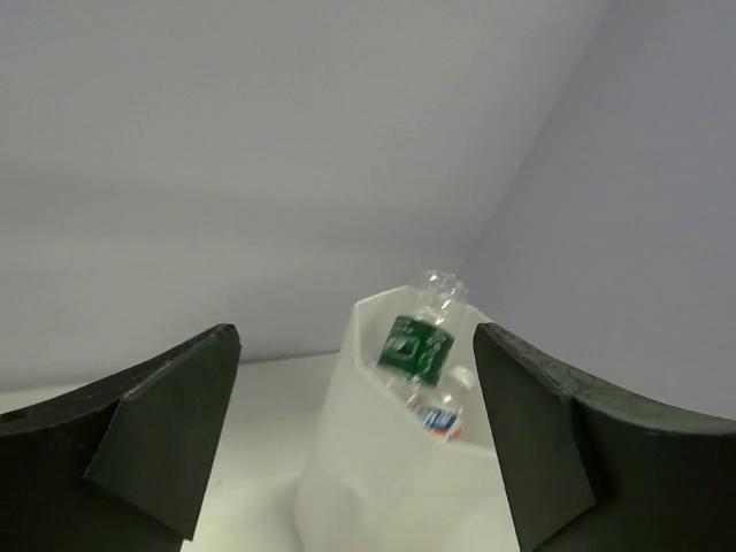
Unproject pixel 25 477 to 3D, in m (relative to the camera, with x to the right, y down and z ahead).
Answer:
(-0.047, 0.026, 0.060)

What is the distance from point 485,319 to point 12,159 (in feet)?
1.585

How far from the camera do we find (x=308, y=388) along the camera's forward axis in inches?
28.63

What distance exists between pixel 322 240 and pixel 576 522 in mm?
563

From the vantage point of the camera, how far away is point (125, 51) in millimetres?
383

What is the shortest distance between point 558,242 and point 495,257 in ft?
0.382

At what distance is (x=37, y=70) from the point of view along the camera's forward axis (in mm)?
363

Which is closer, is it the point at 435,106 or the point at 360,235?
the point at 435,106

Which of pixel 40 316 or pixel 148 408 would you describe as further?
pixel 40 316

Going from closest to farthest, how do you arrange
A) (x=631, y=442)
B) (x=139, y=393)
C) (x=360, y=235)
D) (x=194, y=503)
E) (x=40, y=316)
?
1. (x=631, y=442)
2. (x=139, y=393)
3. (x=194, y=503)
4. (x=40, y=316)
5. (x=360, y=235)

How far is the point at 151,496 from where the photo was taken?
0.306ft

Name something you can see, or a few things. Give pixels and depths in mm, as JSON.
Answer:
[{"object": "bin", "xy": [380, 472], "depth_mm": 365}]

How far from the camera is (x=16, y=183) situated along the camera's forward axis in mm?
404

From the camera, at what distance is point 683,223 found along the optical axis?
0.542 meters

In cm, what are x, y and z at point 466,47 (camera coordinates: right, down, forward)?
(11.7, -28.8, 54.8)

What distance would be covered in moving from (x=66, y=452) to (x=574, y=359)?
0.684m

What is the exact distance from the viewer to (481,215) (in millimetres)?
760

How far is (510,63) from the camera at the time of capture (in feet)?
1.952
